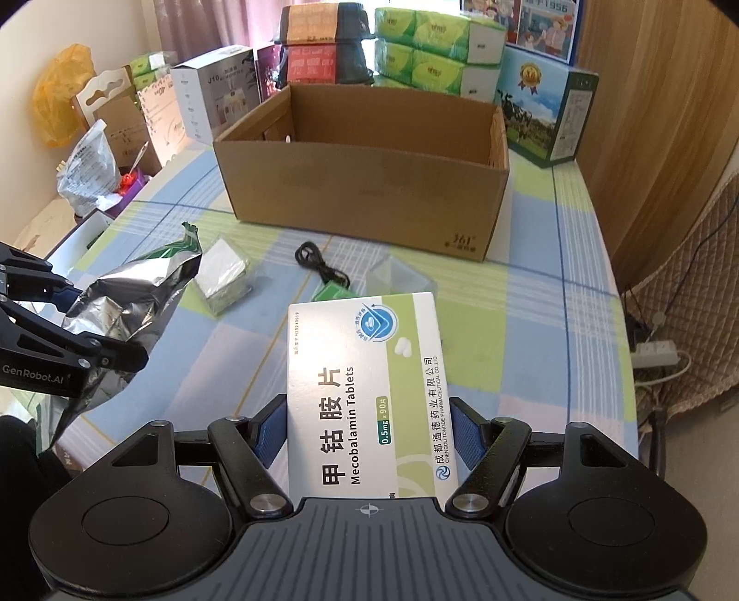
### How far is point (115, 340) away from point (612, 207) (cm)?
99.9 cm

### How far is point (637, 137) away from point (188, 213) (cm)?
93.9 cm

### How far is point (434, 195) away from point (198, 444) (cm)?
32.7 cm

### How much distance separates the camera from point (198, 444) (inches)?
3.2 in

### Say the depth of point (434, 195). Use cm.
34.0 cm

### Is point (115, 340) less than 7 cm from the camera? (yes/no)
No

